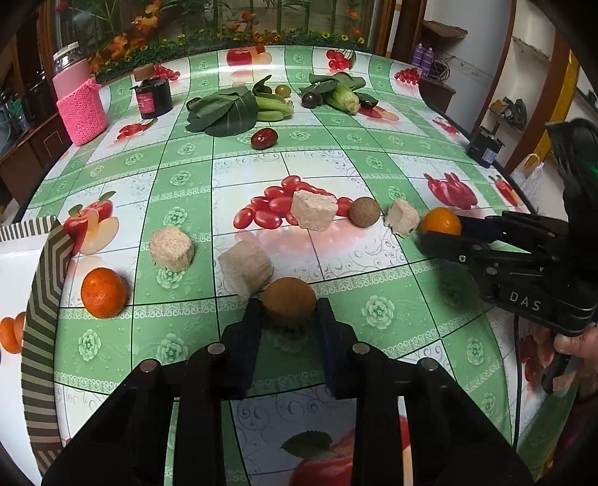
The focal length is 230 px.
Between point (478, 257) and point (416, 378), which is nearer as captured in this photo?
point (416, 378)

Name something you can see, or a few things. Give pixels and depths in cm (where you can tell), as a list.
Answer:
- red date (263,138): 20.8 cm
- round brown fruit (288,301): 11.1 cm
- black jar (153,97): 24.8 cm
- pink-sleeved jar (80,108)
- small orange (102,286): 10.1 cm
- green fruit-print tablecloth (179,179): 18.8 cm

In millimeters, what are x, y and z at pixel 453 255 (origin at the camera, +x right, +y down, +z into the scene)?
(113, 7, 128)

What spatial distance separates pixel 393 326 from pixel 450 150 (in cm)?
33.0

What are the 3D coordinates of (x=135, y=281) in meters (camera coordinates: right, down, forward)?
(-0.104, 0.025, 0.131)

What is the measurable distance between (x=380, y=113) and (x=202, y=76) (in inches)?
13.74

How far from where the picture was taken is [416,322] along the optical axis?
12.8 centimetres

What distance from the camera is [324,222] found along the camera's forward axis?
158mm

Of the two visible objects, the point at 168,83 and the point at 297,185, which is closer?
the point at 297,185

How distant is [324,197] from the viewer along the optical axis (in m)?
0.161

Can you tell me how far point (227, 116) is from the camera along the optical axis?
0.233 metres

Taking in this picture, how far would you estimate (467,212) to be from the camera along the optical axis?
0.648 ft

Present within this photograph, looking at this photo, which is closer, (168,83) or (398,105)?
(168,83)

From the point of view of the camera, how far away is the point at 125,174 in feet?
0.635

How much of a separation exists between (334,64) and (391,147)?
0.980 ft

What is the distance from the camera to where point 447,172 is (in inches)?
9.40

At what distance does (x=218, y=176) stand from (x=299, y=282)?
12.9 centimetres

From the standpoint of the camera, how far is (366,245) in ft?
0.525
